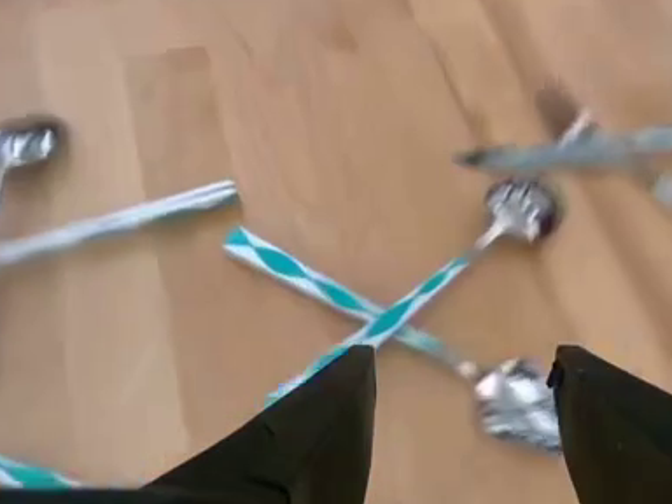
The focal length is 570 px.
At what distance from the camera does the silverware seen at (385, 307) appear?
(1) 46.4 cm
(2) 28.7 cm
(2)
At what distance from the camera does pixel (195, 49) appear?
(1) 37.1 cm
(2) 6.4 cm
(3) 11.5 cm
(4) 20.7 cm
(1)
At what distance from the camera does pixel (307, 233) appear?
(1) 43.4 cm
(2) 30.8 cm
(2)
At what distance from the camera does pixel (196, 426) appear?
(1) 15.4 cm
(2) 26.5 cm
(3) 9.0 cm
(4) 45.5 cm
(2)
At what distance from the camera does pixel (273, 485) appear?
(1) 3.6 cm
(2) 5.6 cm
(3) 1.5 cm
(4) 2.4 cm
(2)
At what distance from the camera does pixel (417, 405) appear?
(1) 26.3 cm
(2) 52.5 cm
(1)
